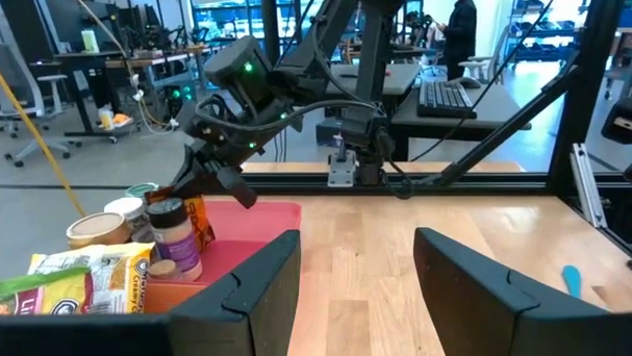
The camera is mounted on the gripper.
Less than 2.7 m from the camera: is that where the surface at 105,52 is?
no
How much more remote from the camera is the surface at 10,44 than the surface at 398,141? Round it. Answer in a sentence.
Seen from the camera, the surface at 10,44 lies further off than the surface at 398,141 by about 2.3 m.
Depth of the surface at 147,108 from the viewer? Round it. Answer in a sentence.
Looking through the camera, the surface at 147,108 is about 4.3 m away.
